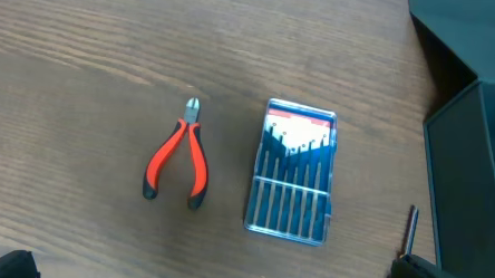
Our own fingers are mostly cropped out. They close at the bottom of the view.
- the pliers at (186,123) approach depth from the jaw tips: 9.9 in
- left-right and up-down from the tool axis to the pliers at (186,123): left 1.1 in, then down 2.5 in
